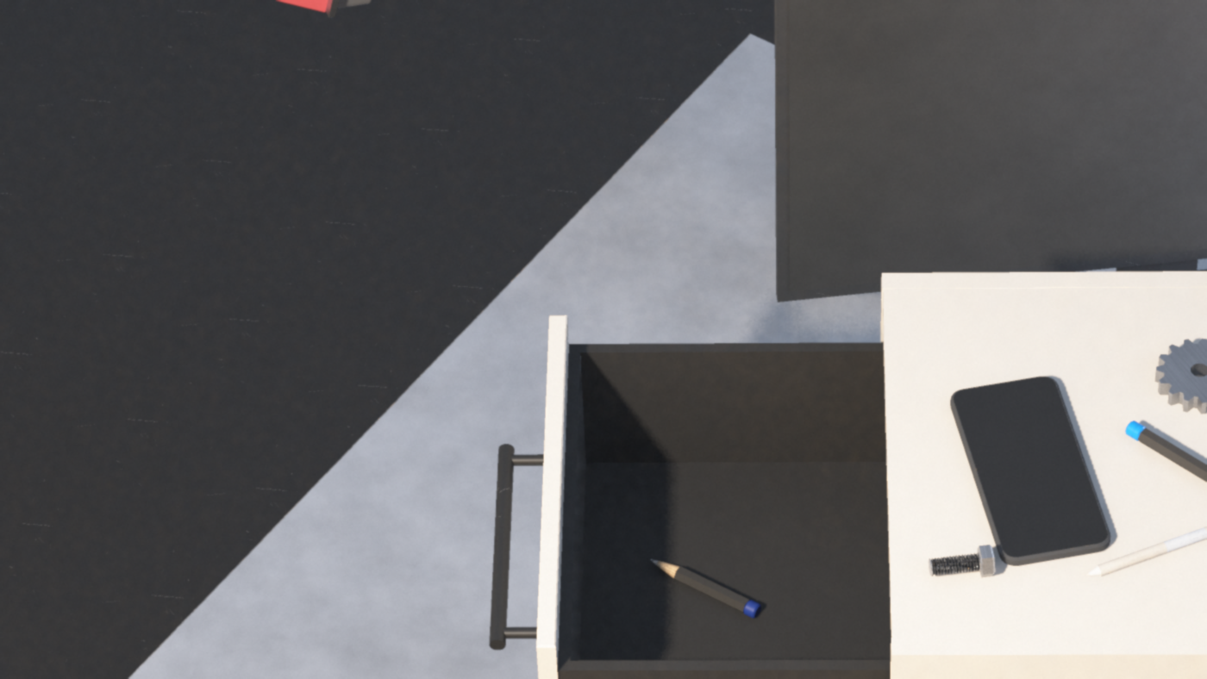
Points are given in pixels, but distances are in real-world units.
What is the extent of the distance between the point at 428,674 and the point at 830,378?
15.42 inches

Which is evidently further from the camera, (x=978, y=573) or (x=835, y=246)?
(x=835, y=246)

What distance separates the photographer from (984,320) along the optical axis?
312.7 centimetres

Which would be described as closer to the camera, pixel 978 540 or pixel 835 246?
pixel 978 540

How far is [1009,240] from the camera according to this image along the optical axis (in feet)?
11.219

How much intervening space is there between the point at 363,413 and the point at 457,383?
0.830 metres

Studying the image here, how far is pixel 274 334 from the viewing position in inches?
175.00

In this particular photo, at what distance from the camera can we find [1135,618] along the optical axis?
295.2 centimetres

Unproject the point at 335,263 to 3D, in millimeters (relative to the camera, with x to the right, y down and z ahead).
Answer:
(-255, -73, 4505)

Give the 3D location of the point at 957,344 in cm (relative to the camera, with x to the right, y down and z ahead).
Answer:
(23.3, 0.3, 311.3)

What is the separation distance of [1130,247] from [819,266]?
229 millimetres

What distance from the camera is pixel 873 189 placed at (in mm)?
3364

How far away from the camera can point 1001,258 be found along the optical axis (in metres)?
3.433

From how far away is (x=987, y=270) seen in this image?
3.440 metres

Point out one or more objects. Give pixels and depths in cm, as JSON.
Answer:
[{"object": "phone", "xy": [1029, 470], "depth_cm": 302.6}, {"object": "bolt", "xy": [965, 563], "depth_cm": 296.9}]

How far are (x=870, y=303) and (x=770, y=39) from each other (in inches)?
44.59

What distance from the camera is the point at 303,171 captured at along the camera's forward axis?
180.72 inches
